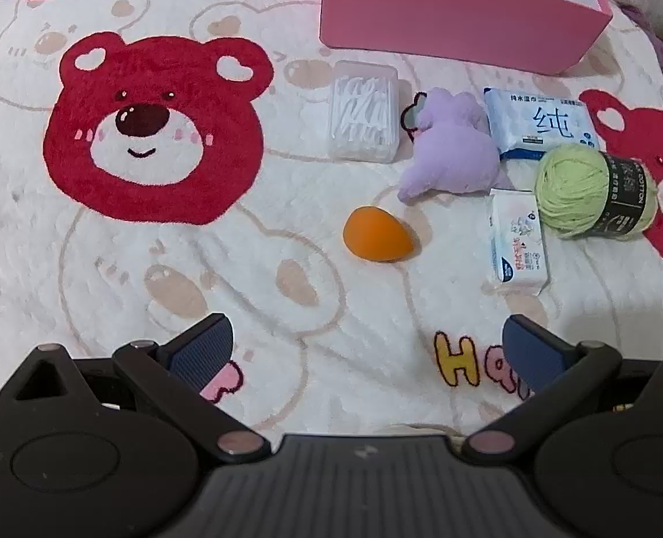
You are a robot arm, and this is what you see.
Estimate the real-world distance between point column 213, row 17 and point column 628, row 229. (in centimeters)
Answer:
45.8 cm
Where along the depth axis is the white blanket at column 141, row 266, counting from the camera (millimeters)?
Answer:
317 mm
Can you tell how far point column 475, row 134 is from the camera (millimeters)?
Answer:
339 mm
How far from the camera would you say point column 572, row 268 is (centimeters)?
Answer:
34.0 cm
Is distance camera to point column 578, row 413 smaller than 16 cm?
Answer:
Yes
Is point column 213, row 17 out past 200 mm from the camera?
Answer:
Yes
